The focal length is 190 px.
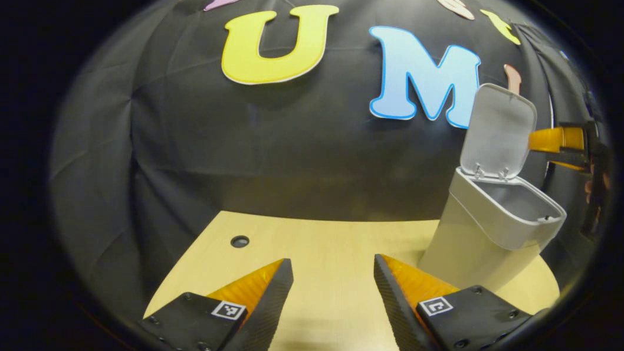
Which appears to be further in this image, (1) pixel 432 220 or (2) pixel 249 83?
(1) pixel 432 220

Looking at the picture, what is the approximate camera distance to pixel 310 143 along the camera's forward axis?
1.568ft

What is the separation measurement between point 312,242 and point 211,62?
0.66m

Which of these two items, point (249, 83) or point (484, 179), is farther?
point (249, 83)

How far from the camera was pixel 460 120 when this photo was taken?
40.9 centimetres

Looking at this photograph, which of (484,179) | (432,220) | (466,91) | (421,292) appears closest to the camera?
(421,292)

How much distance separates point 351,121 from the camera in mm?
443

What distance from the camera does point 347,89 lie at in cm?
41.2

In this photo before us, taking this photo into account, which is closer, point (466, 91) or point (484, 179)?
point (484, 179)

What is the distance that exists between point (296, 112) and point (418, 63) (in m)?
0.37

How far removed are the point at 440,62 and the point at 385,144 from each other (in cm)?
34.6

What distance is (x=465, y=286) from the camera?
0.16 metres

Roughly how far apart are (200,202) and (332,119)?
55.8 cm

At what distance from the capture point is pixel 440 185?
0.51m

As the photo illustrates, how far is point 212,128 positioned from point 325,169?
1.164 feet

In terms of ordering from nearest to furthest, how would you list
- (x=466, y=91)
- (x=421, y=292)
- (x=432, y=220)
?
(x=421, y=292), (x=466, y=91), (x=432, y=220)

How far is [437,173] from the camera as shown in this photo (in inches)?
19.37

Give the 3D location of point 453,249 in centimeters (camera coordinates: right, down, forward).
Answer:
(23.7, 14.4, 22.9)

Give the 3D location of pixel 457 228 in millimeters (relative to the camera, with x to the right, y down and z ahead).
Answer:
(241, 100, 235)

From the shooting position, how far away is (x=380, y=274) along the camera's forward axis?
11.1 cm

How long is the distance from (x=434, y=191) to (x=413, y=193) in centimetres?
8.4

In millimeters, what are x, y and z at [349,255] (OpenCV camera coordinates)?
(94, 236, 445)

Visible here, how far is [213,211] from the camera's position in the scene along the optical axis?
24.36 inches
